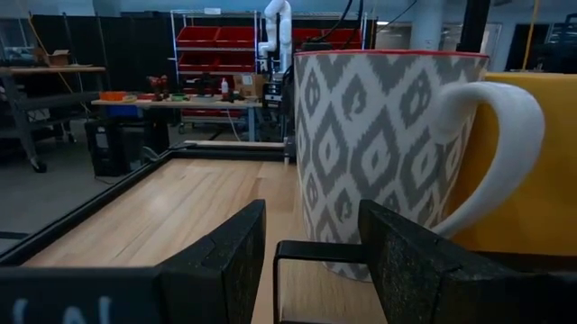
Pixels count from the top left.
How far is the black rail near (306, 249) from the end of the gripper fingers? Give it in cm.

2.3 centimeters

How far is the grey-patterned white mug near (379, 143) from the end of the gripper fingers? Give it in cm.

4.6 centimeters

